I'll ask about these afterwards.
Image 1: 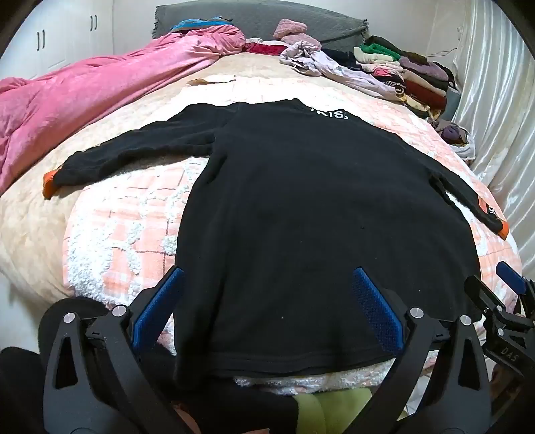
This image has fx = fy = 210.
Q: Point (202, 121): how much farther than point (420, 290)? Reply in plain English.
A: The depth gap between point (420, 290) and the farther point (202, 121) is 135 mm.
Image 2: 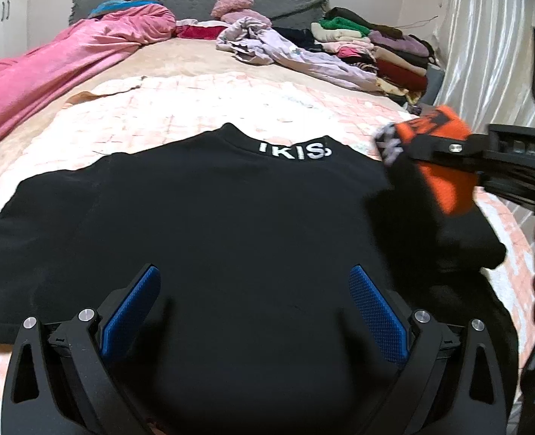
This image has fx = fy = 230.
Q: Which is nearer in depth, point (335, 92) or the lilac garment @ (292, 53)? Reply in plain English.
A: In this photo, of point (335, 92) and the lilac garment @ (292, 53), the one closer to the camera is point (335, 92).
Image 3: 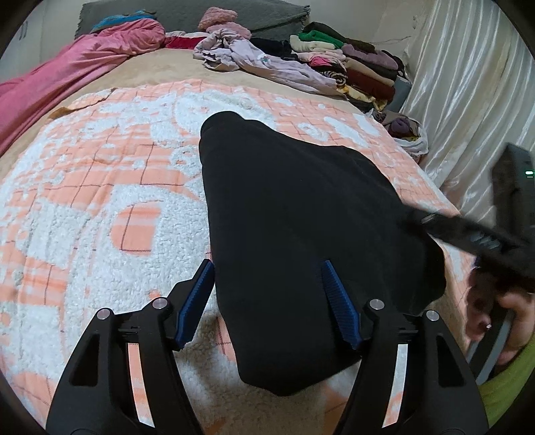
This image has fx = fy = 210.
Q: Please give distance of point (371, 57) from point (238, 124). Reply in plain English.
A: The vector from point (371, 57) to point (238, 124) has a length of 1819 mm.
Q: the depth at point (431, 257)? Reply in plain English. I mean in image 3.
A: The distance from the camera to point (431, 257) is 145 mm.
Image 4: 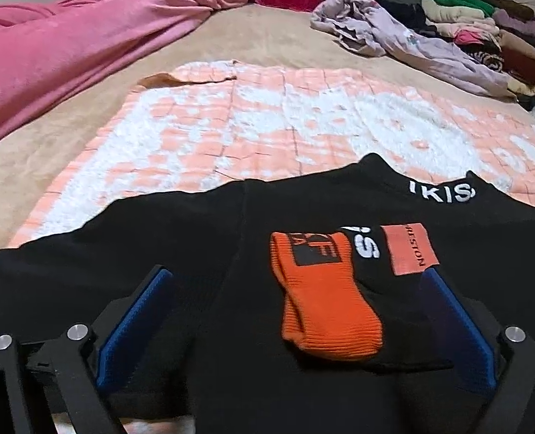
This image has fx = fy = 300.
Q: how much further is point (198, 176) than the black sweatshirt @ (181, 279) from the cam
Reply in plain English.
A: The distance from the camera to point (198, 176) exceeds that to the black sweatshirt @ (181, 279) by 93 mm.
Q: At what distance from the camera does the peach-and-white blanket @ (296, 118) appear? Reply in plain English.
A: From the lens, the peach-and-white blanket @ (296, 118) is about 366 mm away.
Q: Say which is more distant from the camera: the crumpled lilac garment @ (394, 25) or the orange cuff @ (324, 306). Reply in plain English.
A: For the crumpled lilac garment @ (394, 25) versus the orange cuff @ (324, 306), the deeper object is the crumpled lilac garment.
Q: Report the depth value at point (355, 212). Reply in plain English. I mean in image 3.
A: Relative to the camera, point (355, 212) sits at a depth of 156 mm.
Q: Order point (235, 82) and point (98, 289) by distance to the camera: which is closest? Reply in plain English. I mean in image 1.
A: Between point (98, 289) and point (235, 82), the nearer to the camera turns out to be point (98, 289).
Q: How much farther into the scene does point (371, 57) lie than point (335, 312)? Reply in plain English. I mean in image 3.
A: The difference in camera distance, point (371, 57) minus point (335, 312), is 1112 mm.
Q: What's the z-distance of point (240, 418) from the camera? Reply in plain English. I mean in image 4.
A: The estimated depth of point (240, 418) from the camera is 120 mm.
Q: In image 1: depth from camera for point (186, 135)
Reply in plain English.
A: From where the picture was taken, point (186, 135) is about 274 mm away.
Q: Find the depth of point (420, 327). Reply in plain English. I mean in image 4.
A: Measured from the camera, point (420, 327) is 157 mm away.
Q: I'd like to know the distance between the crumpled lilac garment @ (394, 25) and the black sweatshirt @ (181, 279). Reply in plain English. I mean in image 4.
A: Measured point to point, the crumpled lilac garment @ (394, 25) and the black sweatshirt @ (181, 279) are 976 mm apart.
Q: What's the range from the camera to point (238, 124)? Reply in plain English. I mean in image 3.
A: Point (238, 124) appears at a camera distance of 195 mm.
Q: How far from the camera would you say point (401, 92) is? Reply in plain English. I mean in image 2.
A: The camera depth at point (401, 92) is 1351 mm.
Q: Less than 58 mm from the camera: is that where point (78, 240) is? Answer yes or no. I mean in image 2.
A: no
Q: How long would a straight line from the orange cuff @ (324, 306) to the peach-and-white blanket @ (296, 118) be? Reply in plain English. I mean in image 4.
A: The peach-and-white blanket @ (296, 118) lies at a distance from the orange cuff @ (324, 306) of about 271 mm.
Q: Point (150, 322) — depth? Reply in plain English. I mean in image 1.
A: The camera sees point (150, 322) at a depth of 67 mm.
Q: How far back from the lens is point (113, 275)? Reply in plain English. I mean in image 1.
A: The camera sees point (113, 275) at a depth of 151 mm.
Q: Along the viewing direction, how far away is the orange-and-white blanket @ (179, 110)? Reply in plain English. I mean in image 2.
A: The depth of the orange-and-white blanket @ (179, 110) is 302 mm.
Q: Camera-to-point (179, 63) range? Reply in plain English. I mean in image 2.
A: Measured from the camera, point (179, 63) is 543 mm away.
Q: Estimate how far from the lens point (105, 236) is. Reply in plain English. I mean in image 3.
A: Point (105, 236) is at a depth of 137 mm.
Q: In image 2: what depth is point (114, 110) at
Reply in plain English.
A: Point (114, 110) is at a depth of 276 mm.
